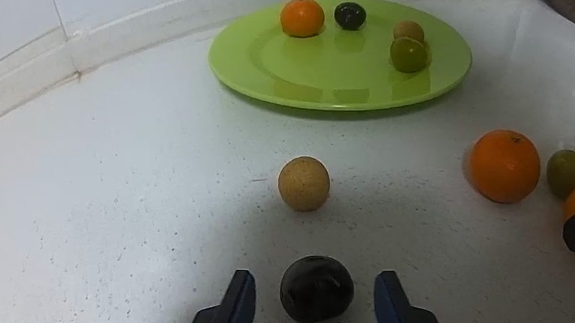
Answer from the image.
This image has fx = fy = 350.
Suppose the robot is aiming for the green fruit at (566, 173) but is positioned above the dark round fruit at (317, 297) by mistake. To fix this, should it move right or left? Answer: right
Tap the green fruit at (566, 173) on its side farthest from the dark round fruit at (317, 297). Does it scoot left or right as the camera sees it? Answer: left
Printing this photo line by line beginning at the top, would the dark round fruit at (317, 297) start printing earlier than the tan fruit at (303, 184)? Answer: no
